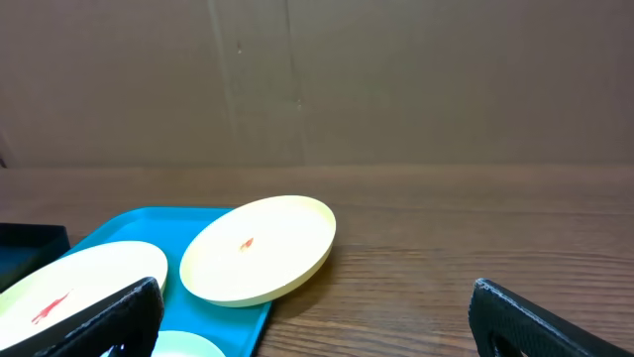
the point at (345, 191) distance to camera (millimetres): 538
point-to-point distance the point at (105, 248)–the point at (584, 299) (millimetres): 532
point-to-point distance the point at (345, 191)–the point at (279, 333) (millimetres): 282
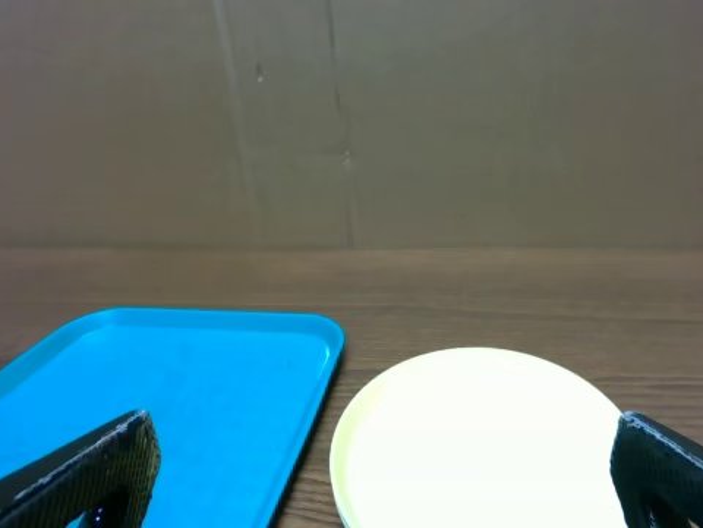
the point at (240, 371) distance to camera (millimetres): 425
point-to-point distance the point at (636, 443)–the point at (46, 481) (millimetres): 95
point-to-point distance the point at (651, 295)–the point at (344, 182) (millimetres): 377
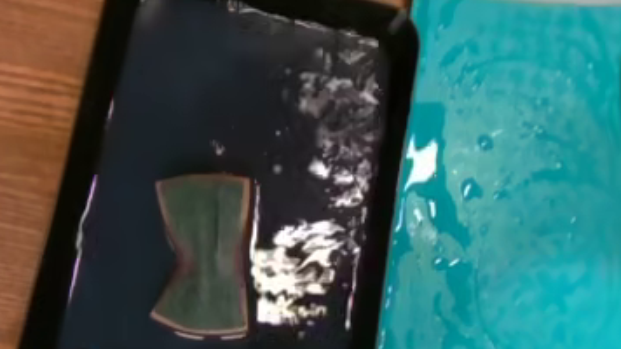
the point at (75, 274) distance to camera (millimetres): 345
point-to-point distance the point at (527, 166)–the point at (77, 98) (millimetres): 298
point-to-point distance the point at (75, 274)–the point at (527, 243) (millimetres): 288
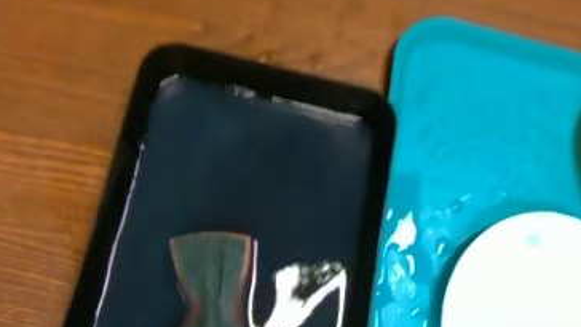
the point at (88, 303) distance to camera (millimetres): 350
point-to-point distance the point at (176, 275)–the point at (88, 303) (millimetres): 57
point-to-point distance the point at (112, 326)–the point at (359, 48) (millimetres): 284
